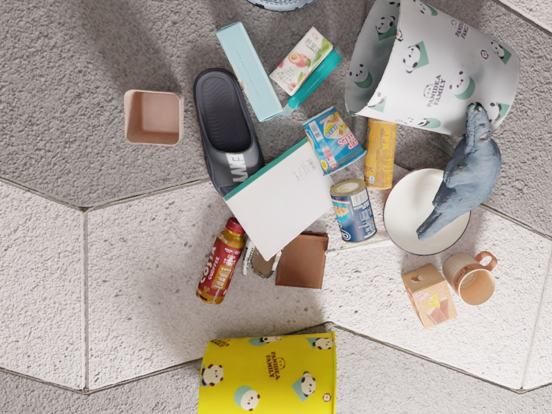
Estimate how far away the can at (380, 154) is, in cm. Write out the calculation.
Edge pixels: (382, 120), (378, 189)
True size ~ 13.9 cm
Size in pixels = sqrt((382 - 378)**2 + (189 - 120)**2) = 69 px
Focal length ~ 530 px
Depth = focal length * true size / size in pixels = 530 * 13.9 / 69 = 106.8 cm
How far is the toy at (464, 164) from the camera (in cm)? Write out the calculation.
Edge pixels: (480, 103), (423, 240)
True size ~ 27.5 cm
Size in pixels = sqrt((480 - 423)**2 + (240 - 103)**2) = 148 px
Depth = focal length * true size / size in pixels = 530 * 27.5 / 148 = 98.5 cm
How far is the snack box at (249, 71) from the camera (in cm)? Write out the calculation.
Edge pixels: (227, 25), (272, 118)
True size ~ 18.7 cm
Size in pixels = sqrt((272 - 227)**2 + (118 - 25)**2) = 103 px
Depth = focal length * true size / size in pixels = 530 * 18.7 / 103 = 96.2 cm
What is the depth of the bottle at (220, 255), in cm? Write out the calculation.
Edge pixels: (237, 221), (205, 302)
True size ~ 17.6 cm
Size in pixels = sqrt((237 - 205)**2 + (302 - 221)**2) = 87 px
Depth = focal length * true size / size in pixels = 530 * 17.6 / 87 = 107.2 cm
